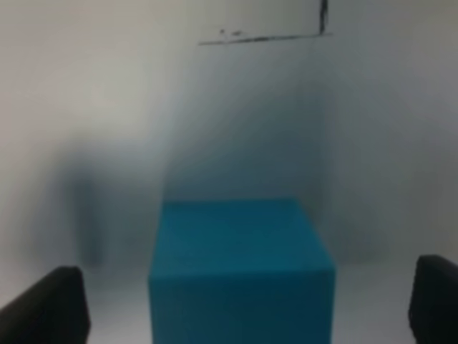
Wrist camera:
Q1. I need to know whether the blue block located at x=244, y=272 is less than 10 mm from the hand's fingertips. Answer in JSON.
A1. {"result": false}

